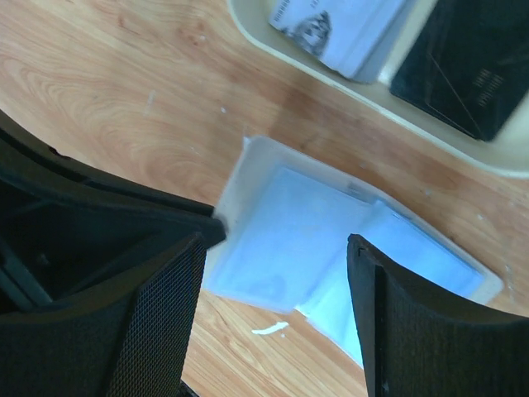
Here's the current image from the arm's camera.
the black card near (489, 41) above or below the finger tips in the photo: above
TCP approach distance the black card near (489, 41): 7.9 cm
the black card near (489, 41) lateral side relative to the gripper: right
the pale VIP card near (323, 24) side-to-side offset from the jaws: 2.4 cm right
